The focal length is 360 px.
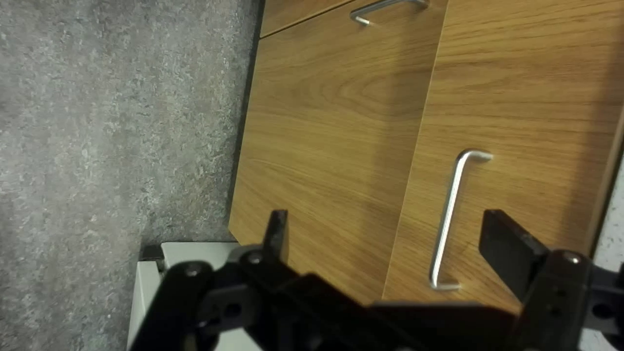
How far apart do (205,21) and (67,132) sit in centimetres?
39.7

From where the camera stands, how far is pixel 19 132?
0.749m

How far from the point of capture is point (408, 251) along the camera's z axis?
0.324 m

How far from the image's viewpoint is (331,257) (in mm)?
447

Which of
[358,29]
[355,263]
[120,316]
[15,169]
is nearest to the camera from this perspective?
[355,263]

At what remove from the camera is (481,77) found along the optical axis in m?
0.275

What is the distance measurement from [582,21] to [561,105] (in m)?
0.051

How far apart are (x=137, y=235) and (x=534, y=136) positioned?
89.0 cm

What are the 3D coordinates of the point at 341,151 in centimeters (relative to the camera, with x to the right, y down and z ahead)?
(3.5, -3.1, 45.5)

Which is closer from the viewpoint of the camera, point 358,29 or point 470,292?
point 470,292

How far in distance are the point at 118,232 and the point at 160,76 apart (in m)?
0.390

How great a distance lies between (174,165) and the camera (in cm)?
88.6

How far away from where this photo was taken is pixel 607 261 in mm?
195

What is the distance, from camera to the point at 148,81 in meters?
0.825

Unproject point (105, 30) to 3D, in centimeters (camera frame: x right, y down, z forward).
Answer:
(-44.8, -31.3, 77.2)

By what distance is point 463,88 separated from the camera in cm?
28.8

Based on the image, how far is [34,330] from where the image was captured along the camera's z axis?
84.1cm

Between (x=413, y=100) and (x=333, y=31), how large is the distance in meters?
0.211

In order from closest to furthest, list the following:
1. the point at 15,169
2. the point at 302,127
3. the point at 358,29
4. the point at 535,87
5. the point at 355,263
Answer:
the point at 535,87
the point at 355,263
the point at 358,29
the point at 302,127
the point at 15,169

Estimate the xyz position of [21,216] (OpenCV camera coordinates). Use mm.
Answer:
(-638, 89, 784)

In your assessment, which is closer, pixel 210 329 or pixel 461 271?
pixel 210 329

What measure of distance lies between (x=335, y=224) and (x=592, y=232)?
0.913ft
